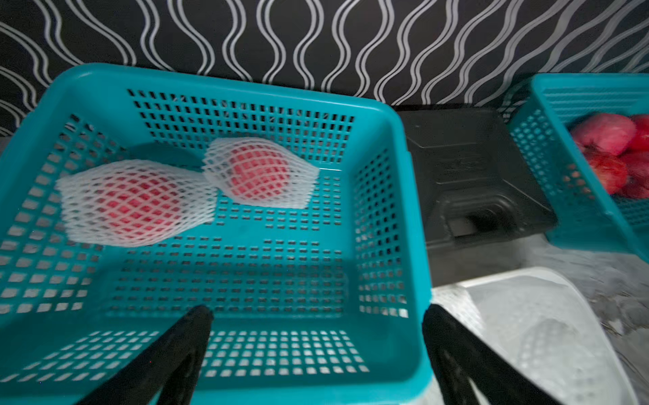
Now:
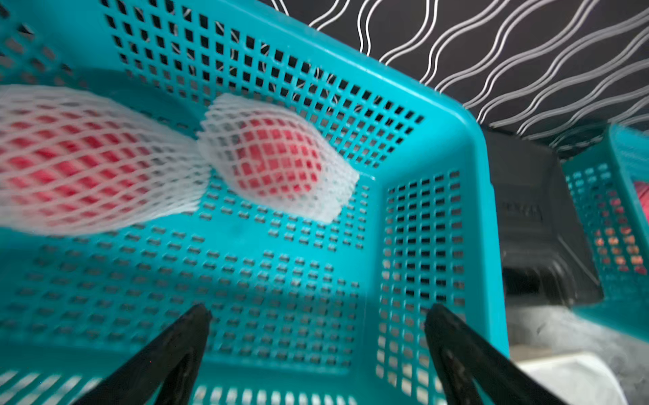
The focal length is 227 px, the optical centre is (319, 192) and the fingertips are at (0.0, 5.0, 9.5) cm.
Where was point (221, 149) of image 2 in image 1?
[218, 173]
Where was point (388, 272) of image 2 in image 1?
[359, 237]
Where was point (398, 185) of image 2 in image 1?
[358, 170]
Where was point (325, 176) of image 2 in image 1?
[290, 175]
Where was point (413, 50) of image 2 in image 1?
[343, 71]
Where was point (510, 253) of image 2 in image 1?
[454, 201]
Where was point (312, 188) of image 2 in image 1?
[282, 185]
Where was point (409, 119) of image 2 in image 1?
[344, 121]
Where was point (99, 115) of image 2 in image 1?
[145, 170]
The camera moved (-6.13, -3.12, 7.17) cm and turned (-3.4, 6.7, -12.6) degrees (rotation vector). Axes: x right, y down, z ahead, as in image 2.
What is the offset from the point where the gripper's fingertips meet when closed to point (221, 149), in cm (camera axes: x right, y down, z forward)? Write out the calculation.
Same point in image 1: (218, 173)
Lens distortion: small
With the camera's turn undone = (218, 173) rotated by (3.4, -6.7, 12.6) degrees = (192, 132)
Parallax in x = 192 - 221 = -29 px
Pixels from centre = 192 - 319 = -127 px
Depth = (focal length * move right - pixels from centre * move ahead) / parallax = (227 * (-6.13) - (-127) * 7.17) / (-29) = (-1391.51 - (-910.59)) / (-29) = -480.92 / (-29) = 16.6 cm
Right of the camera ~ -7.1 cm
Down from the camera ~ -2.9 cm
Offset = (right, down, depth) - fingertips = (-7.1, -2.9, 16.6) - (0.0, 5.0, 9.5) = (-7.1, -7.9, 7.1) cm
Would closing now pinch that exact spot? no
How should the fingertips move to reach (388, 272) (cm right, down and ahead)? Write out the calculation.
Same point in image 1: (359, 237)
Lens distortion: small
With the camera's turn undone = (359, 237) rotated by (3.4, -6.7, 12.6) degrees = (323, 227)
Parallax in x = 323 - 388 = -65 px
Pixels from centre = 323 - 319 = 4 px
Depth = (focal length * move right - pixels from centre * move ahead) / parallax = (227 * (-6.13) - 4 * 7.17) / (-65) = (-1391.51 - 28.68) / (-65) = -1420.19 / (-65) = 21.8 cm
Right of the camera ~ 6.6 cm
Down from the camera ~ 7.2 cm
Offset = (right, down, depth) - fingertips = (6.6, 7.2, 21.8) - (0.0, 5.0, 9.5) = (6.6, 2.2, 12.3) cm
Would closing now pinch that exact spot? no
